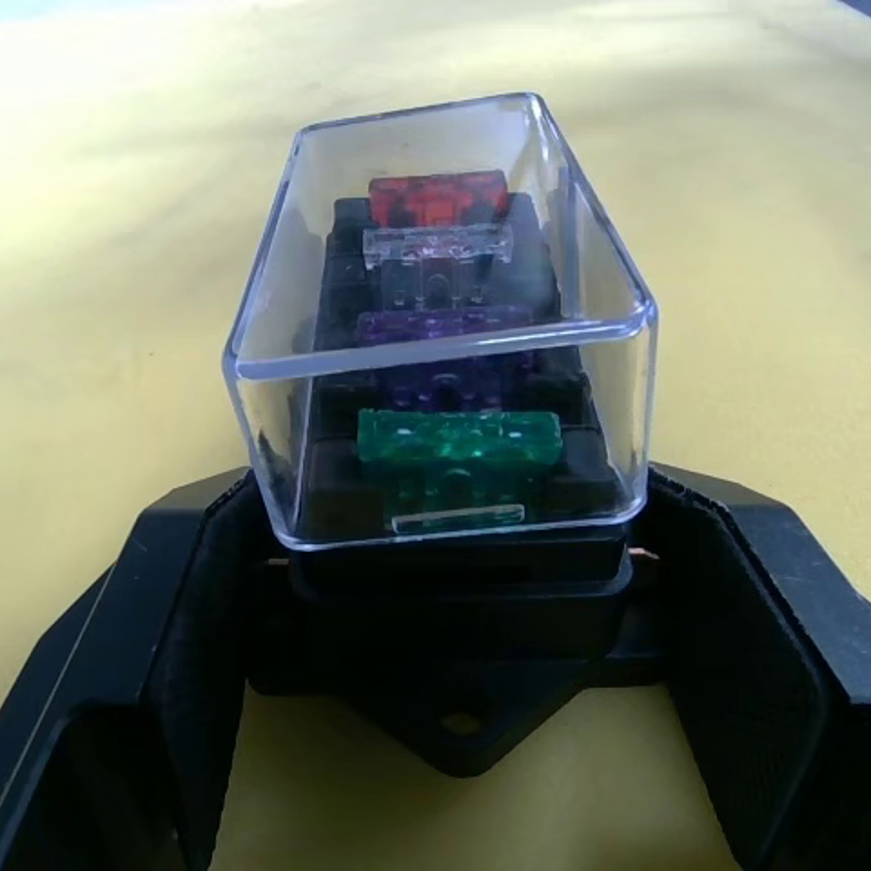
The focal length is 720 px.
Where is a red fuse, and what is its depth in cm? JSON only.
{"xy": [458, 198], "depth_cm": 10.8}
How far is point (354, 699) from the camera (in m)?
0.079
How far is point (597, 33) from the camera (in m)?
0.265
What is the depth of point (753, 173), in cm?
18.0
